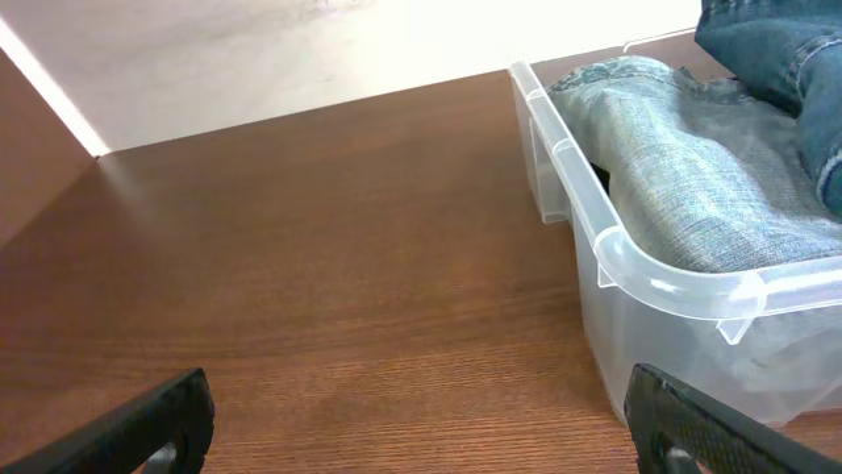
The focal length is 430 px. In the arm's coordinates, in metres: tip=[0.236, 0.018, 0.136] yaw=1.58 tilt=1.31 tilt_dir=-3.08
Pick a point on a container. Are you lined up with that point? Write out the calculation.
Container: pixel (738, 329)
Where the gripper would land if lowered vertically: below the image
Offset right in the image ≈ 0.086 m
Offset up in the image ≈ 0.024 m
Image right, in the arm's axes = (cos(yaw), sin(yaw)) = (cos(1.58), sin(1.58)) = (-0.009, 1.000)
Image up, in the arm's axes = (-sin(yaw), cos(yaw)) = (-1.000, -0.009)
Move = offset right · image right + offset up · image up = 0.086 · (-0.009, 1.000) + 0.024 · (-1.000, -0.009) = (-0.025, 0.086) m
Target = tip + move = (0.236, 0.018) + (-0.025, 0.086) = (0.211, 0.104) m
Distance to move = √((-0.025)² + 0.086²) = 0.090 m
Lined up (within 0.02 m)? 0.090 ≥ 0.02, so no
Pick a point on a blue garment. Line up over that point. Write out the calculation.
Blue garment: pixel (772, 38)
Where the gripper would land if lowered vertically: below the image
Offset right in the image ≈ 0.180 m
Offset up in the image ≈ 0.180 m
Image right, in the arm's axes = (cos(yaw), sin(yaw)) = (cos(1.58), sin(1.58)) = (-0.009, 1.000)
Image up, in the arm's axes = (-sin(yaw), cos(yaw)) = (-1.000, -0.009)
Move = offset right · image right + offset up · image up = 0.180 · (-0.009, 1.000) + 0.180 · (-1.000, -0.009) = (-0.182, 0.178) m
Target = tip + move = (0.236, 0.018) + (-0.182, 0.178) = (0.054, 0.196) m
Distance to move = √((-0.182)² + 0.178²) = 0.255 m
Already lined up (within 0.02 m)? 0.255 ≥ 0.02, so no
